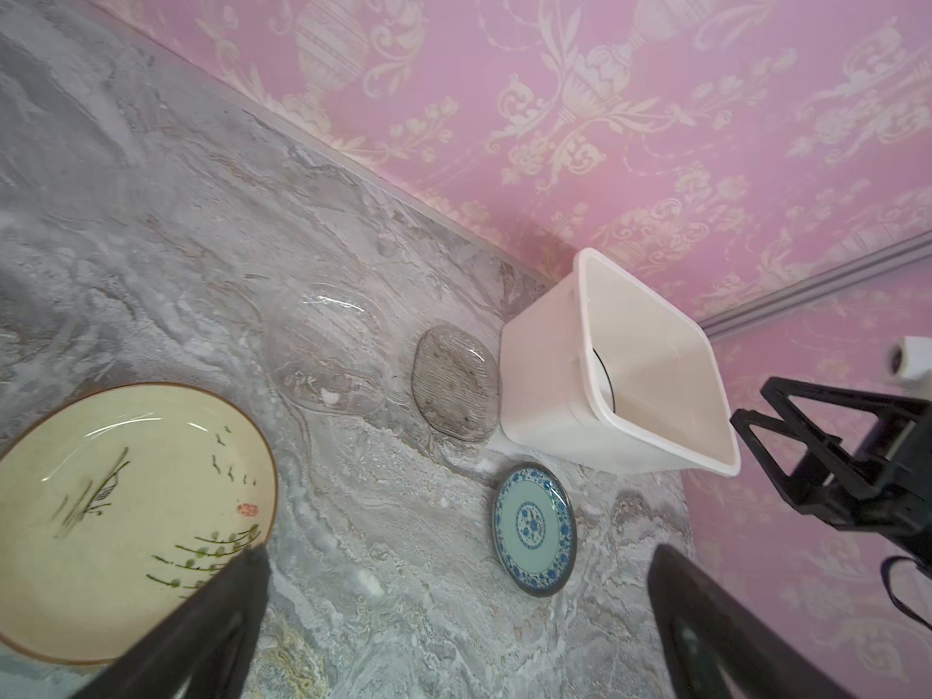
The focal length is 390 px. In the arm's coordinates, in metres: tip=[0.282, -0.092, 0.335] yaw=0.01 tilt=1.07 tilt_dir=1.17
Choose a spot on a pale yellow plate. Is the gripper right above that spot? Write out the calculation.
Pale yellow plate: pixel (115, 520)
Spot straight below the gripper: (225, 563)
Offset right in the image ≈ -0.082 m
Offset up in the image ≈ 0.028 m
Image right, in the arm's axes = (cos(yaw), sin(yaw)) = (cos(0.01), sin(0.01)) = (1.000, 0.010)
Image up, in the arm's axes = (-sin(yaw), cos(yaw)) = (-0.010, 1.000)
Move = offset right × image right + offset up × image up = -0.082 × (1.000, 0.010) + 0.028 × (-0.010, 1.000) = (-0.082, 0.027) m
Goal = tip + move = (0.282, -0.092) + (-0.082, 0.027) = (0.200, -0.065) m
Length of the move = √((-0.082)² + 0.027²) = 0.086 m
Lined up (within 0.02 m)? 0.086 ≥ 0.02, so no
